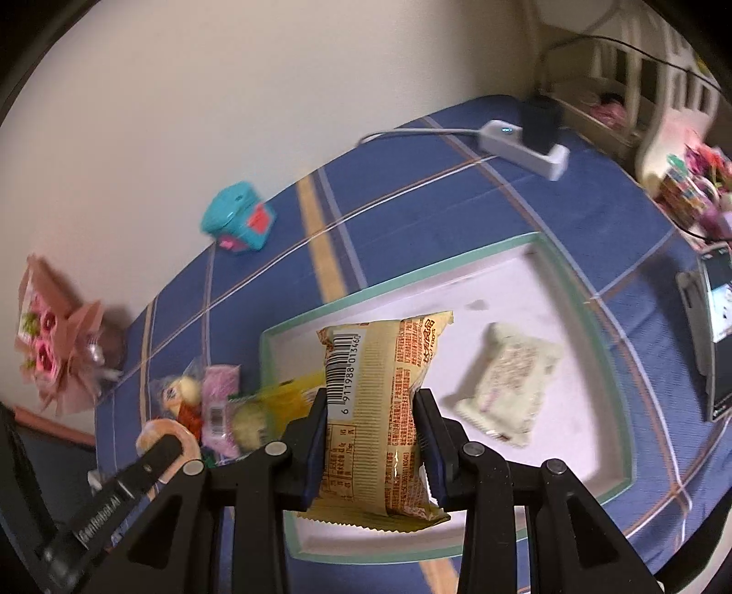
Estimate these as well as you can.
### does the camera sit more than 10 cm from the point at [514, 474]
No.

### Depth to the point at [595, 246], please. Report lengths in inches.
8.4 in.

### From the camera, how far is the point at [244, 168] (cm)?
37.5 cm.

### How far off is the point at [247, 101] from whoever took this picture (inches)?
11.2 in.

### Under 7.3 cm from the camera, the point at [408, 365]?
No.

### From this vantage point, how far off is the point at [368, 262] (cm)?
30.1 cm.

